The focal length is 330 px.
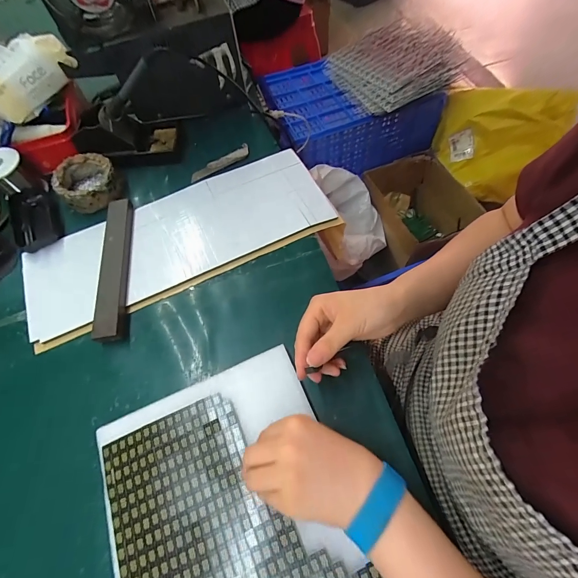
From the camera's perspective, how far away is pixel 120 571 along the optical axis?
0.28 m

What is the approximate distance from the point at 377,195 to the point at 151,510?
1021mm

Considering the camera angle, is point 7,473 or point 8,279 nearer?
point 7,473

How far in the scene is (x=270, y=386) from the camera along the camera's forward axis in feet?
1.12

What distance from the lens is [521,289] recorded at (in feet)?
0.71

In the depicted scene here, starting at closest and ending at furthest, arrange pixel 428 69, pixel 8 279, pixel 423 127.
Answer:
1. pixel 8 279
2. pixel 428 69
3. pixel 423 127

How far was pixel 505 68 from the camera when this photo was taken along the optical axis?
197.3cm

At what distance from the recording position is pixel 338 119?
1047mm

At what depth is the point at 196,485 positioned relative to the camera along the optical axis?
0.985ft

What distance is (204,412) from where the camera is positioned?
33.1 cm

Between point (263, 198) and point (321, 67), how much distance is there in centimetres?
92.5

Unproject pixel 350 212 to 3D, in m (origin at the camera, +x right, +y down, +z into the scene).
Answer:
(0.191, -0.238, 1.015)

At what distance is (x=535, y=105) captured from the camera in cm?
99.1

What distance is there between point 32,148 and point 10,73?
0.313 ft

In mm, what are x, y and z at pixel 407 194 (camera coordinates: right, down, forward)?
(445, -356, 1231)

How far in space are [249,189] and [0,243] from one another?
0.34 m

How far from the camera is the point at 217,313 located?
397 millimetres

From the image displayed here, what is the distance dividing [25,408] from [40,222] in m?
0.27

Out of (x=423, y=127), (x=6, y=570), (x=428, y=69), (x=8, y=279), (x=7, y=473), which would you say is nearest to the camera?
(x=6, y=570)

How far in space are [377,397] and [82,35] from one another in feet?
1.90

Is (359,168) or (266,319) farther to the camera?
(359,168)

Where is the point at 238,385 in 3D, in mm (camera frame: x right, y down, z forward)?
(-53, 101, 344)
